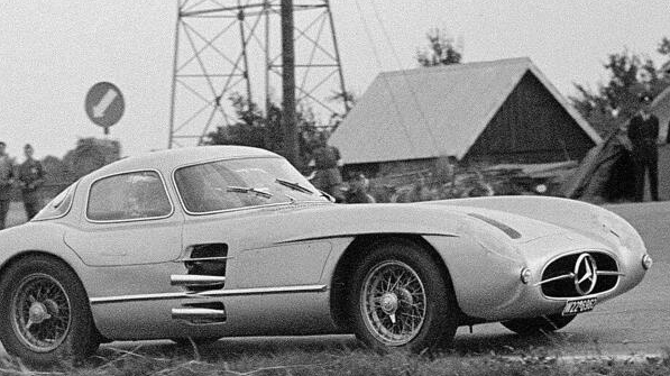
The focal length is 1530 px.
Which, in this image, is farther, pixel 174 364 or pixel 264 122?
pixel 264 122

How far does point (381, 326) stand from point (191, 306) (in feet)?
3.87

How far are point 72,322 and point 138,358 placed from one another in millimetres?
1099

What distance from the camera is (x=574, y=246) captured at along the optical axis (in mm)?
8554

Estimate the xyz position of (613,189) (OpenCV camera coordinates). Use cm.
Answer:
(509, 2, 2808)

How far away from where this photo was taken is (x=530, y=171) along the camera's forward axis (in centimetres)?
3038

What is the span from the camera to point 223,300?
343 inches

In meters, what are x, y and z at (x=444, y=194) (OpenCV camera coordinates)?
(1.90, 0.12, 26.51)

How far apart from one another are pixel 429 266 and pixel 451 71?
39822 mm

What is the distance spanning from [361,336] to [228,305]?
0.84m

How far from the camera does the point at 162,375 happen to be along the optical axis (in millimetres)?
7538

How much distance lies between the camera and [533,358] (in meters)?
6.80

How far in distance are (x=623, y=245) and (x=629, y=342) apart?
2.33 ft

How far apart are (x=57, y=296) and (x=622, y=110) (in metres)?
52.9

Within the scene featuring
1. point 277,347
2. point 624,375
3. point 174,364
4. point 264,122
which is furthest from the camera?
point 264,122

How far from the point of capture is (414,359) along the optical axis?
717 centimetres

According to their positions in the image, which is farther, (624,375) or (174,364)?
(174,364)

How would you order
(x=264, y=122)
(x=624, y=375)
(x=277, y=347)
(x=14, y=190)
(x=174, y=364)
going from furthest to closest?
1. (x=264, y=122)
2. (x=14, y=190)
3. (x=277, y=347)
4. (x=174, y=364)
5. (x=624, y=375)

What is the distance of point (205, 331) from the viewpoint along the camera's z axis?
884cm

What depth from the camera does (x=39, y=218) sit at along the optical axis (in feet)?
32.1

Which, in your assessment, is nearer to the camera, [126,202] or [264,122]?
[126,202]

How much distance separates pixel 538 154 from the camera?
48.2 metres

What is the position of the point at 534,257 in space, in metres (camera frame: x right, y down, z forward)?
(1.07, 0.37, 8.23)
